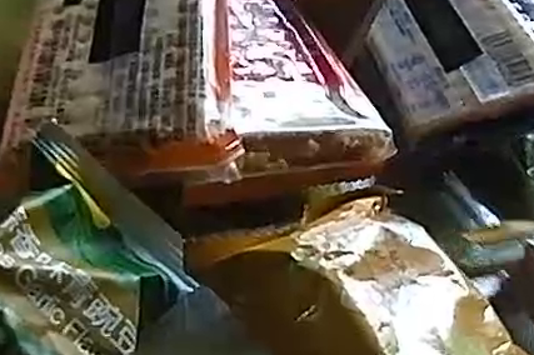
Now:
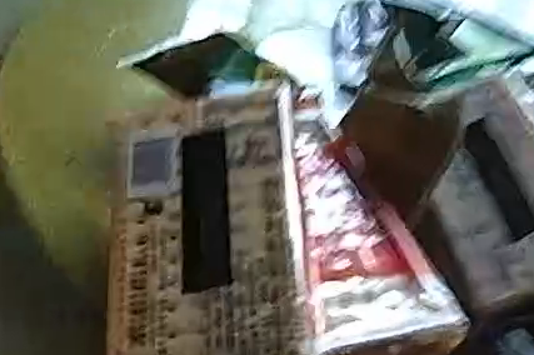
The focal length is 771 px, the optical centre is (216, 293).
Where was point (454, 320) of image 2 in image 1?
[379, 128]
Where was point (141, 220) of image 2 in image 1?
[59, 10]
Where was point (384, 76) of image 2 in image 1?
out of view
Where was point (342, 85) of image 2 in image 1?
out of view
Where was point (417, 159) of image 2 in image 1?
out of view
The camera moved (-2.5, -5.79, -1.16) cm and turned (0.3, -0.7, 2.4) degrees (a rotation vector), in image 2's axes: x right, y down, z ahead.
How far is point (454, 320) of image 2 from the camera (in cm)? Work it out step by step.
Match in image 1: (379, 128)
Lens distortion: too large to triangulate
Depth by eye ≈ 23.1 cm
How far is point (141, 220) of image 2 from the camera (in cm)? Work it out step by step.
Match in image 1: (59, 10)
Lens distortion: too large to triangulate
Depth by eye ≈ 22.3 cm
